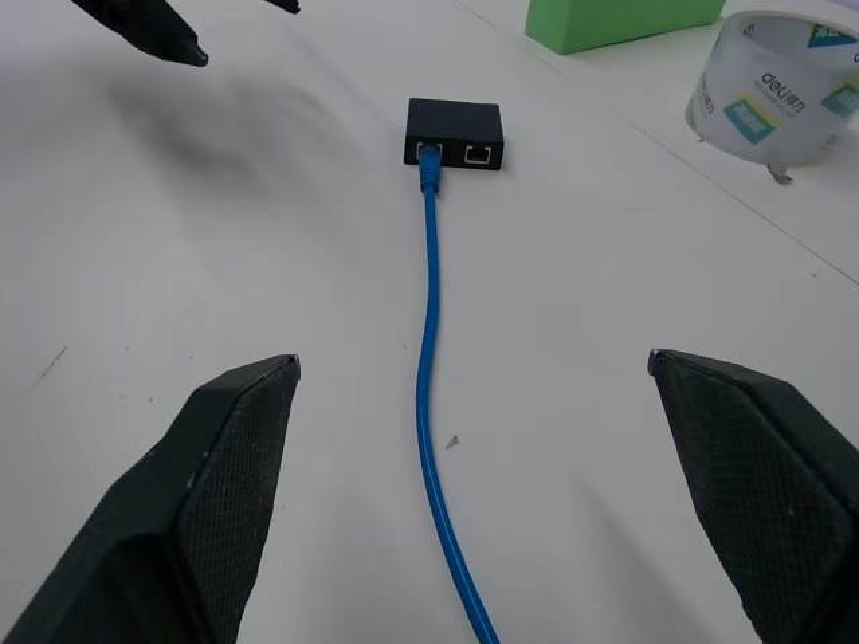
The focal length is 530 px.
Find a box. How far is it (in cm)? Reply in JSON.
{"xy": [454, 133], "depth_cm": 29.5}
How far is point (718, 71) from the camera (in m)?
0.336
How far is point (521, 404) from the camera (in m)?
0.200
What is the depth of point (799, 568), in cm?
6.2
